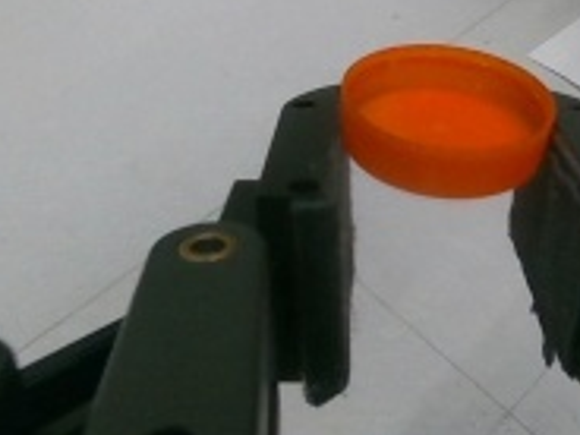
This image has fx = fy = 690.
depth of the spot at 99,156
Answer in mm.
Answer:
208 mm
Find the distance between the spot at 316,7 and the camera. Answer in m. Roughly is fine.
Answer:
0.24 m
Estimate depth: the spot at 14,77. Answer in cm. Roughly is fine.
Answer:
23 cm
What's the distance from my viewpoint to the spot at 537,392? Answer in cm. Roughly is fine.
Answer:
15 cm
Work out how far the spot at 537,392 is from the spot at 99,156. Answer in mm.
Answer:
138 mm
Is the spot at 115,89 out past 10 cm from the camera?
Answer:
yes
